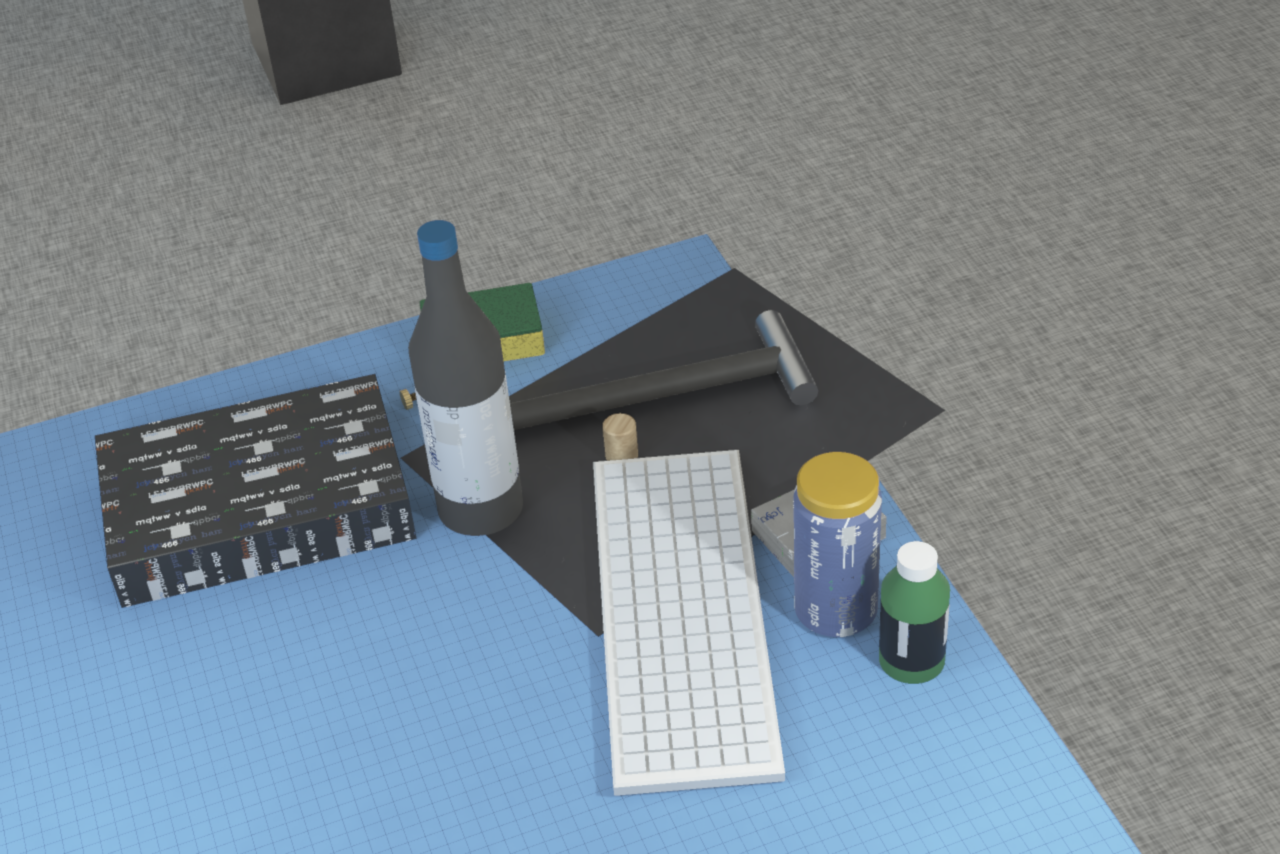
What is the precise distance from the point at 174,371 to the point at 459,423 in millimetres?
1497

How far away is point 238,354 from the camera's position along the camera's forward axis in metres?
3.009

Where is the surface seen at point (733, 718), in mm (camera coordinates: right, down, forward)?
(72, 225, 1507)

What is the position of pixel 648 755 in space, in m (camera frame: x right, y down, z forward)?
(0.007, 0.251, 1.489)

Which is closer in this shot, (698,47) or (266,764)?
(266,764)

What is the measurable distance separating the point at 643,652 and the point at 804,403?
340mm

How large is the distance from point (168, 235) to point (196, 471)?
1.638 m

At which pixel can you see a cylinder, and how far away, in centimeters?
(620, 437), 172.1 centimeters

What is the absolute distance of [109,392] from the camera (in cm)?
296.0

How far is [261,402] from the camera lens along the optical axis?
1.763 metres

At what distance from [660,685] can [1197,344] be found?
1.615m

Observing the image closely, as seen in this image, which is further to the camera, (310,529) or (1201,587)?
(1201,587)

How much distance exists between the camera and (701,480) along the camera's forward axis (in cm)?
170.3

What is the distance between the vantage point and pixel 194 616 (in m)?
1.644

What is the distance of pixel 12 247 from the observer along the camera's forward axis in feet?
10.661

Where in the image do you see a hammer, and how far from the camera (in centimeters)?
(681, 380), 179.6 centimeters

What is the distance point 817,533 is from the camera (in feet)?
4.931

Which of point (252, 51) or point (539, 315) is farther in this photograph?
point (252, 51)

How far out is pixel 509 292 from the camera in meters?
1.884
